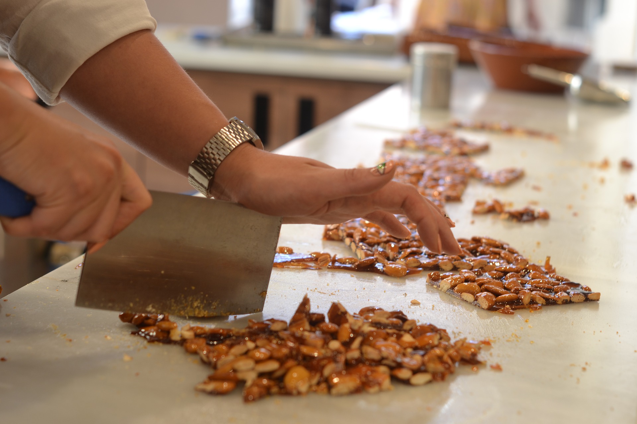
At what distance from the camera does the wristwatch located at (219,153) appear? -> 81.8 cm
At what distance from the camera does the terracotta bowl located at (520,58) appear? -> 193.1 cm
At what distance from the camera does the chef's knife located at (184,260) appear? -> 77.7 cm
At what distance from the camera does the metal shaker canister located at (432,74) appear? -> 175.0 cm
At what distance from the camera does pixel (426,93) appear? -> 174.9 cm
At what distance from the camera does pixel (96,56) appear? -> 82.6 cm
